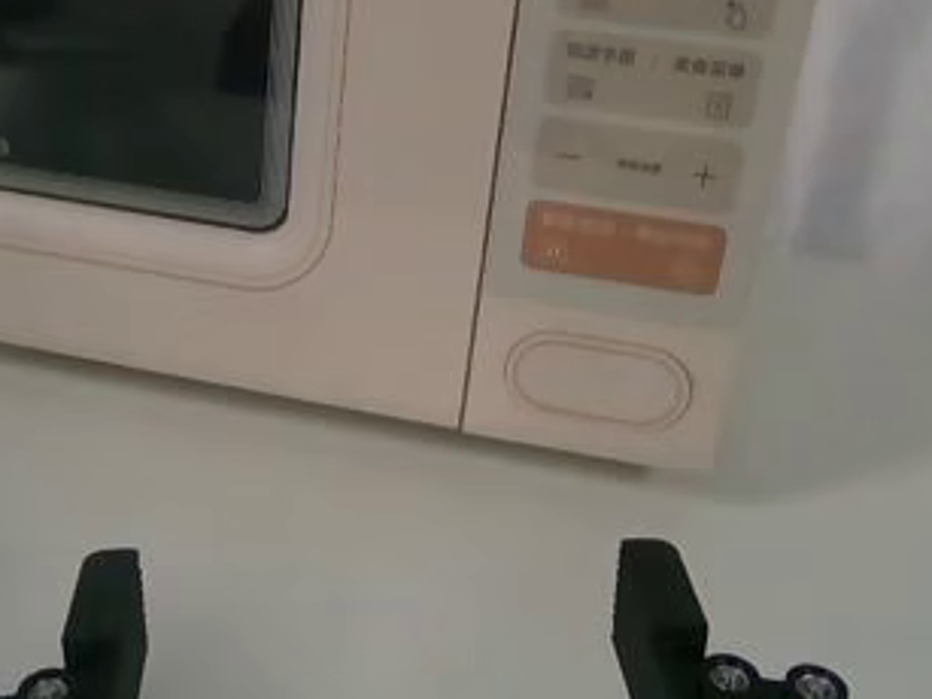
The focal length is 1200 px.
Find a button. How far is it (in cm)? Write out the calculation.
Position in the image: (563, 375)
Edge pixels: (513, 369), (690, 392)
Span in pixels = √((690 − 513)² + (392 − 369)²) = 178 px
Physical span ≈ 5.5 cm
Depth = focal length × physical span / span in pixels = 1200 × 5.5 / 178 = 37.1 cm
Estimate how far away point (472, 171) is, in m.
0.36
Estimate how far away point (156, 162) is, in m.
0.39
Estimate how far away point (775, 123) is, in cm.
33.4
